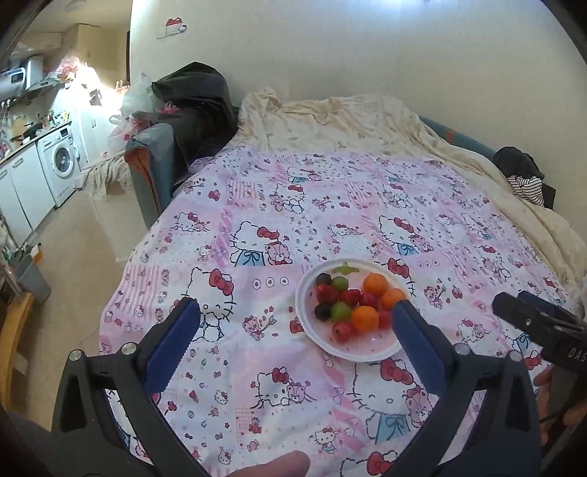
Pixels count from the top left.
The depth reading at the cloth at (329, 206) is 56.4 cm.
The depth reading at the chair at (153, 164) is 41.5 cm.
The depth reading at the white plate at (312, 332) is 28.8 cm.
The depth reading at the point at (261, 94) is 124.3 cm.
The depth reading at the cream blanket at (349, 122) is 126.8 cm.
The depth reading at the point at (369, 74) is 132.1 cm.
